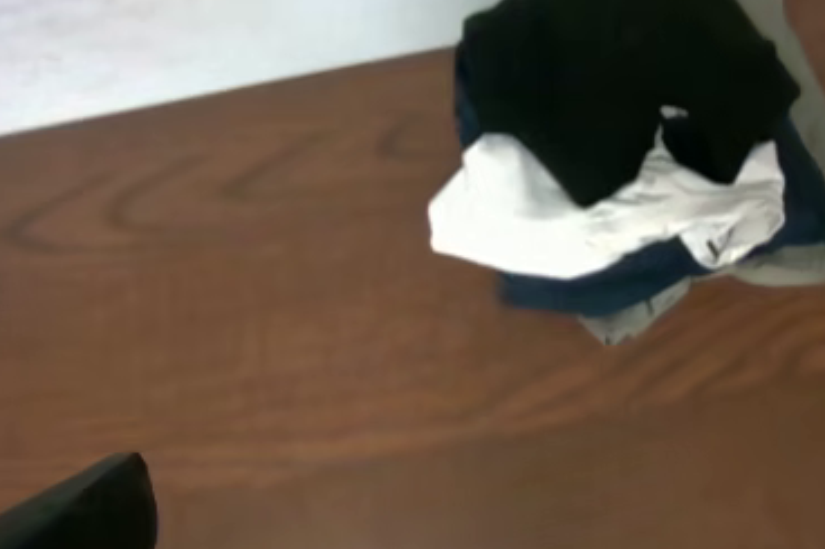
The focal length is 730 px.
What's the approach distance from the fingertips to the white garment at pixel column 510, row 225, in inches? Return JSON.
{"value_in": 16}
